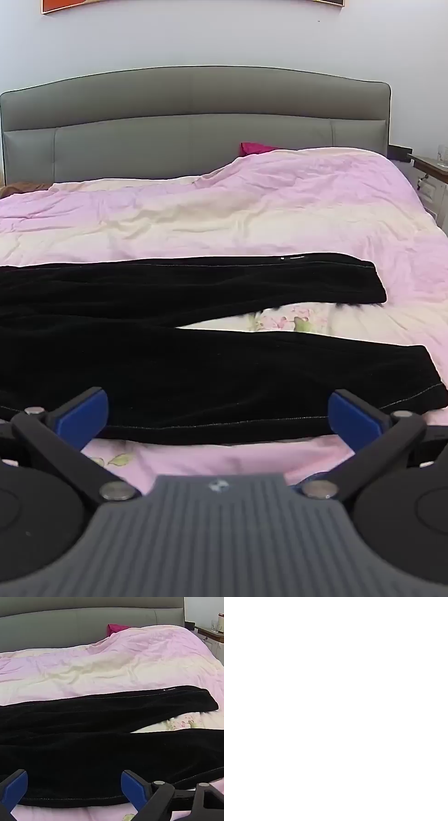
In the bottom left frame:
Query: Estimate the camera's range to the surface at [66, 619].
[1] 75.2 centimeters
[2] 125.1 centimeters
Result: [2]
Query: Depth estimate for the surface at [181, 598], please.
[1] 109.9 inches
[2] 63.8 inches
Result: [2]
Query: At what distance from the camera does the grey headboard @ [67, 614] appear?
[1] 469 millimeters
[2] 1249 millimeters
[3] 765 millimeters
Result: [2]
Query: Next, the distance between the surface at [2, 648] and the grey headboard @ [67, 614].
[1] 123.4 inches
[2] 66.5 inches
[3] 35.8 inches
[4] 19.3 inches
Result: [4]
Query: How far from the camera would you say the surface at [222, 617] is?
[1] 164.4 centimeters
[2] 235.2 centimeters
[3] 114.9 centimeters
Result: [1]
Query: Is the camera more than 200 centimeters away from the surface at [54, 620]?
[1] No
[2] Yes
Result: [1]
